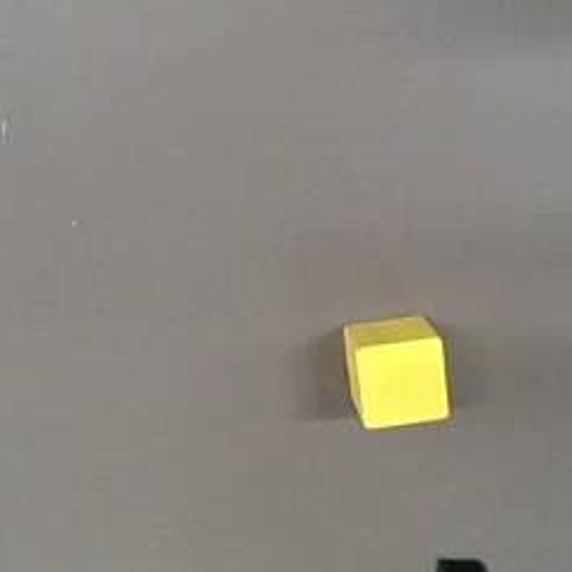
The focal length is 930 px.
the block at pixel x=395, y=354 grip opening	5.4 centimetres
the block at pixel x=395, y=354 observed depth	52.3 centimetres
